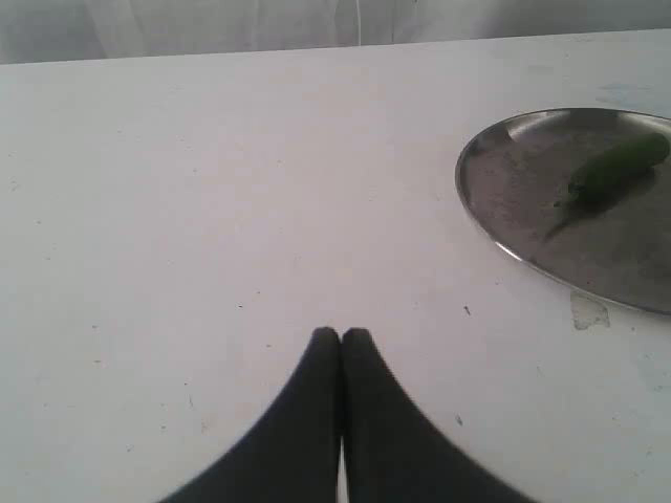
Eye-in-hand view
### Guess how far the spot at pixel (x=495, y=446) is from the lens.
Around 0.239 metres.

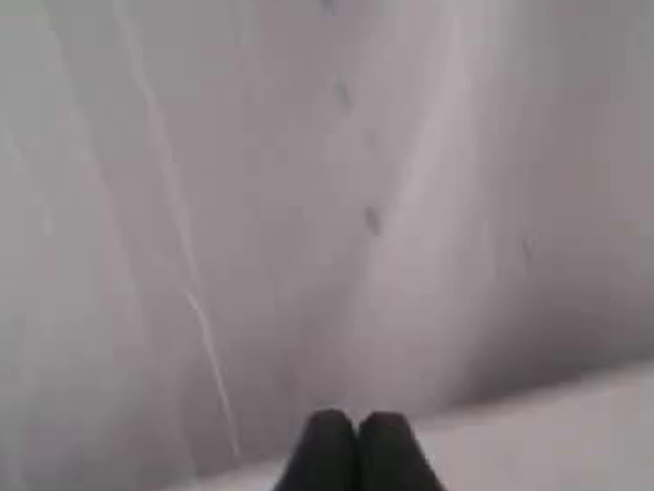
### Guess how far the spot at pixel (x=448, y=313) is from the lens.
Around 0.657 metres.

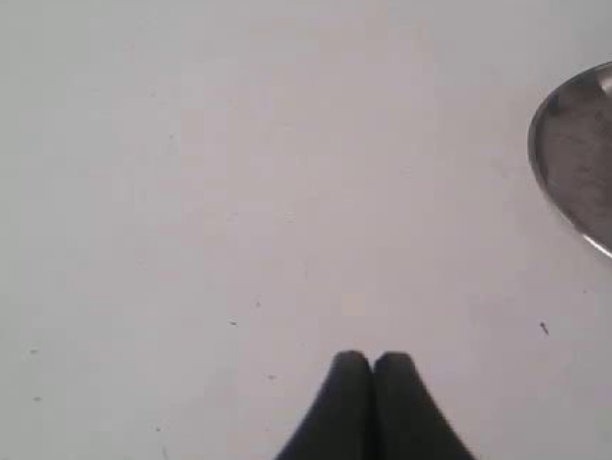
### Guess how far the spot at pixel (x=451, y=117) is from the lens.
Around 0.454 metres.

